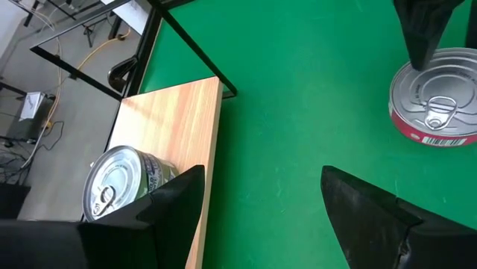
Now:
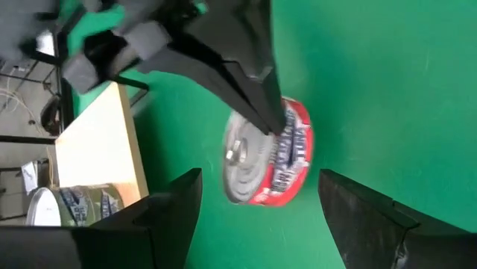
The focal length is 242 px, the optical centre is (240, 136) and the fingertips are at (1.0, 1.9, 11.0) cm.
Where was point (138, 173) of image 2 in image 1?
[209, 168]
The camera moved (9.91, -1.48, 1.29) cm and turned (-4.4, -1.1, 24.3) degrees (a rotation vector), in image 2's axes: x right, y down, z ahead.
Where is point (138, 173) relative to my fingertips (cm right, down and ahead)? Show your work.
Same point in image 1: (209, 168)
Lens distortion: small
Without the rotation = (209, 168) rotated by (4.4, 1.1, -24.3) degrees = (226, 159)
Shift in x = 226 − 138 = 88 px
Pixels from centre = 226 − 240 = -14 px
Depth = (focal length × move right − pixels from centre × move ahead) / shift = (242 × 9.91 − (-14) × 1.29) / 88 = (2398.22 − (-18.06)) / 88 = 2416.28 / 88 = 27.5 cm
Right of the camera = (x − centre x) × depth / focal length = (138 − 240) × 27.5 / 242 = -11.6 cm
Down from the camera = (y − centre y) × depth / focal length = (173 − 136) × 27.5 / 242 = 4.2 cm
Offset = (right, down, depth) − fingertips = (-11.6, 4.2, 27.5) − (1.0, 1.9, 11.0) = (-12.6, 2.3, 16.5) cm
Between the fingers? no
